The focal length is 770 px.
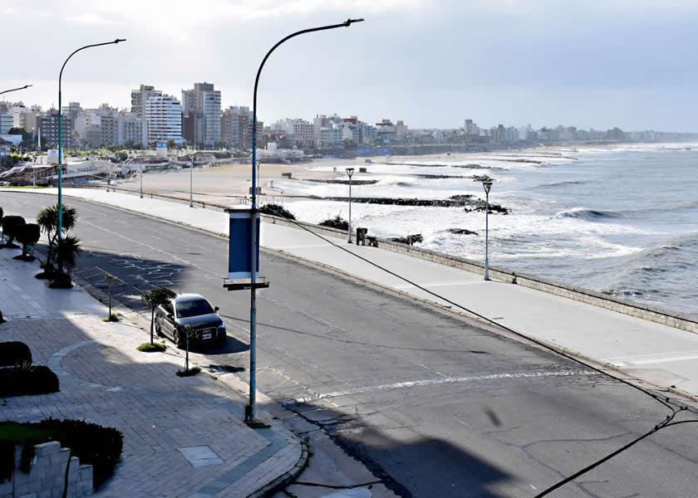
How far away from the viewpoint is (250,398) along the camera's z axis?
48.1ft

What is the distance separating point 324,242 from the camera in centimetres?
4141

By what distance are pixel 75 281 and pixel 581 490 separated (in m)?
24.0

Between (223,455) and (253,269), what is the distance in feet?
11.7

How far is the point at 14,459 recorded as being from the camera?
10.0m

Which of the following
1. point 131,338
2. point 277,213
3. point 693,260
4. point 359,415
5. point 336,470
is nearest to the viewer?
point 336,470

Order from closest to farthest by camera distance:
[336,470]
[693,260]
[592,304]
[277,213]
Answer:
[336,470], [592,304], [693,260], [277,213]

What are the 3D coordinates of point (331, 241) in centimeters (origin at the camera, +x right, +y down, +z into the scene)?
(-93, -39, 4178)

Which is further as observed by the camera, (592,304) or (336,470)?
(592,304)

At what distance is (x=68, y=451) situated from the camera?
1056 centimetres

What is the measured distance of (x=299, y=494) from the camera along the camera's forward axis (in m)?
11.7

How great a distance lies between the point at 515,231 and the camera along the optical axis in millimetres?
63625

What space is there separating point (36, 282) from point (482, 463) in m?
22.8

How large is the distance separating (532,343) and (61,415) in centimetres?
1239

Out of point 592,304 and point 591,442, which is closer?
point 591,442

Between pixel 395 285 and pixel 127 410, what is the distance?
50.9ft

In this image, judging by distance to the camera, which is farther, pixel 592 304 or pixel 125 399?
pixel 592 304

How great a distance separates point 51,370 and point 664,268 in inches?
1589

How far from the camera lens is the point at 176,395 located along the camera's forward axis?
1603 centimetres

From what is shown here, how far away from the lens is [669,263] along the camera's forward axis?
49375mm

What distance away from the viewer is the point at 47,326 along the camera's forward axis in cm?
2244

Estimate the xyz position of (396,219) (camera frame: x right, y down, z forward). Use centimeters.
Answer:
(457, -282, 7319)

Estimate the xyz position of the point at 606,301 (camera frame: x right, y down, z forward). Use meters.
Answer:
(8.57, 1.76, 25.52)
